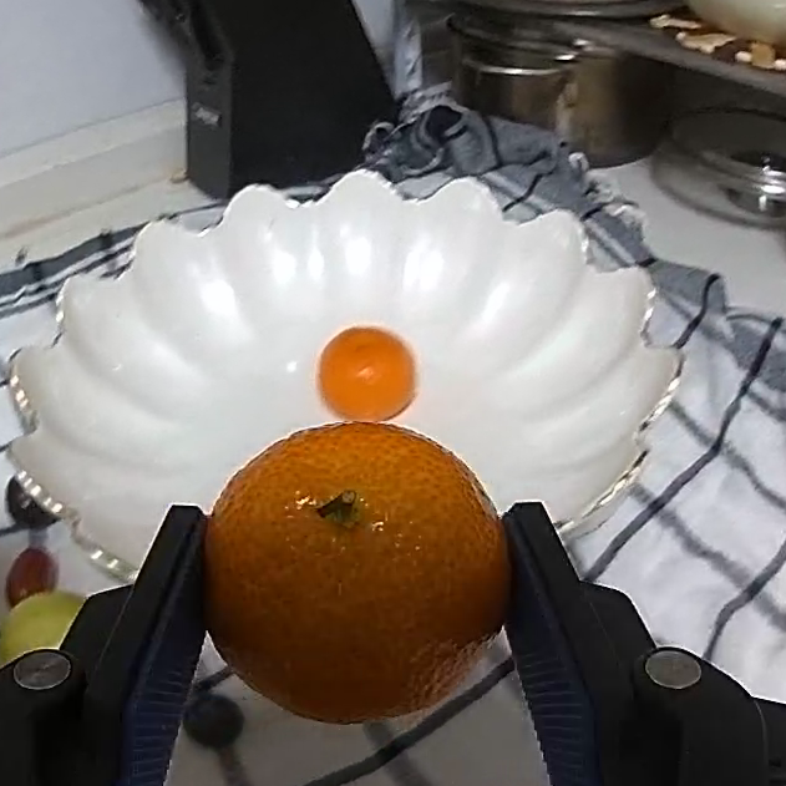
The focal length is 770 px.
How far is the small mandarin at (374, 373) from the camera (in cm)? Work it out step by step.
True span ≈ 4.5 cm
Endpoints: (318, 373), (415, 373)
Apparent span = 415 - 318 = 97 px
Distance = focal length × true span / apparent span = 770 × 4.5 / 97 = 35.7 cm
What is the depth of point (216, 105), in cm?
54.7
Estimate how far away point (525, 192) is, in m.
0.547
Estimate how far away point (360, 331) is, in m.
0.359
